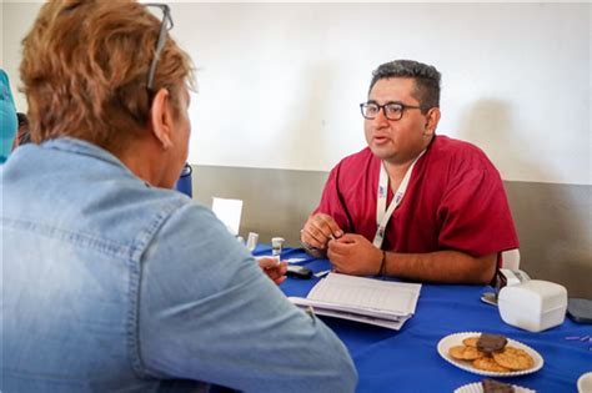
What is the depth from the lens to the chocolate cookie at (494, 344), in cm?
87.7
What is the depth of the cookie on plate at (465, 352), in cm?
86.4
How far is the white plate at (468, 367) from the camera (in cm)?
87.7
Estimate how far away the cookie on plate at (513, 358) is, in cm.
84.2
